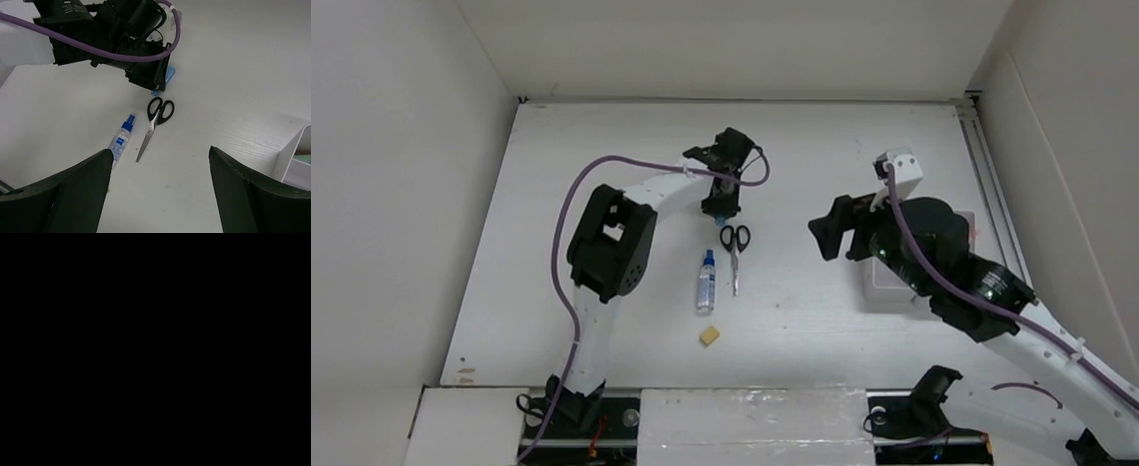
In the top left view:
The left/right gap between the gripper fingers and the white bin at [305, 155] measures 22 centimeters to the right.
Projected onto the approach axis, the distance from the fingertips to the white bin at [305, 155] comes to 9 centimeters.
